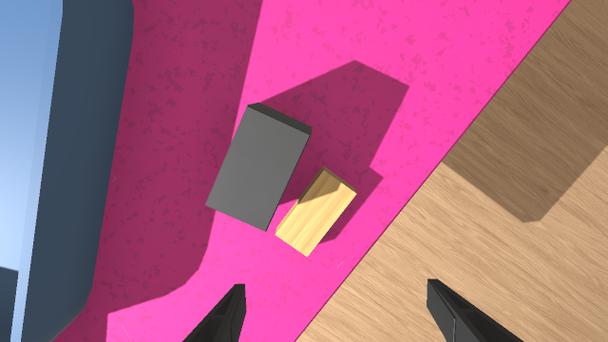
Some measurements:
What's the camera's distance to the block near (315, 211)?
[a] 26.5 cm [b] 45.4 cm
a
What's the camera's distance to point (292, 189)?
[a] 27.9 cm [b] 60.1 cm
a
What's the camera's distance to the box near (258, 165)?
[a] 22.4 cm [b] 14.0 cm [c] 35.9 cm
a
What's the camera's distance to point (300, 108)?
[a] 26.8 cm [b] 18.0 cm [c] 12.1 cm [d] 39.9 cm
a
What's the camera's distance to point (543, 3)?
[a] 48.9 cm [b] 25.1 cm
b
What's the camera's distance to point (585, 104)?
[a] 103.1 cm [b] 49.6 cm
a
